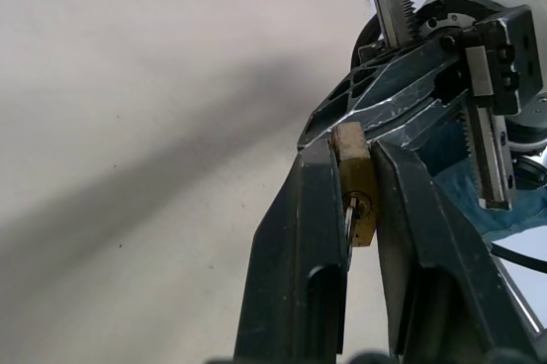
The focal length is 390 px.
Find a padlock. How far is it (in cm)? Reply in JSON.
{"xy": [355, 185], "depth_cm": 9.0}
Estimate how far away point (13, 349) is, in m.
0.116
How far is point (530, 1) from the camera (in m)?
0.145
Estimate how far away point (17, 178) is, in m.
0.134
